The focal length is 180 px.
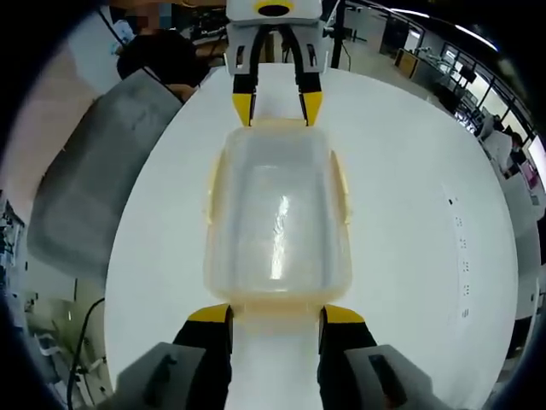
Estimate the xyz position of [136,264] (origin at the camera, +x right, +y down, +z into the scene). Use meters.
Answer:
(-0.194, 0.063, 0.190)

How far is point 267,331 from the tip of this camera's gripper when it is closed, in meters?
0.074

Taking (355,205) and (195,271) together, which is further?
(355,205)

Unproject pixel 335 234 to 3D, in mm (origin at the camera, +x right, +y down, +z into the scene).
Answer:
(72, 18, 202)

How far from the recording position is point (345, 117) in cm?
29.3

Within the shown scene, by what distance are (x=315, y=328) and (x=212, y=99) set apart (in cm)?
47.3

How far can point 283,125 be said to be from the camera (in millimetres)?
201

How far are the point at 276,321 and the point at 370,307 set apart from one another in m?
0.108

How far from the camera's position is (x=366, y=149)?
0.257 m

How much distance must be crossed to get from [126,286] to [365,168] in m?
0.394

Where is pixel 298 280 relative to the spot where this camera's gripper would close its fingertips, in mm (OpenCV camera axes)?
(14, 10, 55)

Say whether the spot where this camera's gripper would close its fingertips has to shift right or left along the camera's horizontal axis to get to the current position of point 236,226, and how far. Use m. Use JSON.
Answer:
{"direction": "left", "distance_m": 0.056}

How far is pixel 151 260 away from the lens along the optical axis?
0.193 metres

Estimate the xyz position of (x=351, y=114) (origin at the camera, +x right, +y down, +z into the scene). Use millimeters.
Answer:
(158, -217, 300)

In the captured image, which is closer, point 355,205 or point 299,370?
point 299,370

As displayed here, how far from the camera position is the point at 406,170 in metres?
0.241

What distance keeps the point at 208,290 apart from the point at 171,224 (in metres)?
0.103

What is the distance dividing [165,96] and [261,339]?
517 millimetres

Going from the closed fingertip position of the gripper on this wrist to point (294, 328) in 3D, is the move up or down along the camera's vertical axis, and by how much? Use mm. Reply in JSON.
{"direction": "down", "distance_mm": 59}

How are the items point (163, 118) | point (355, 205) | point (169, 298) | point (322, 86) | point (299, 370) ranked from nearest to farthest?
point (299, 370)
point (169, 298)
point (355, 205)
point (163, 118)
point (322, 86)

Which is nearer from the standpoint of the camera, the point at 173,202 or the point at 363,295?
the point at 363,295

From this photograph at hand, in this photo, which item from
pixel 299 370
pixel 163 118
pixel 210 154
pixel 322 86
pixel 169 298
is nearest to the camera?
pixel 299 370

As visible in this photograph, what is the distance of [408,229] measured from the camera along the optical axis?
0.201 metres

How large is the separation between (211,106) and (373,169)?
0.350 metres

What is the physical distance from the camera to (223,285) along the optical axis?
0.597ft

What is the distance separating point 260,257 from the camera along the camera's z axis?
19.4cm

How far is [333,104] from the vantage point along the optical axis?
0.312 m
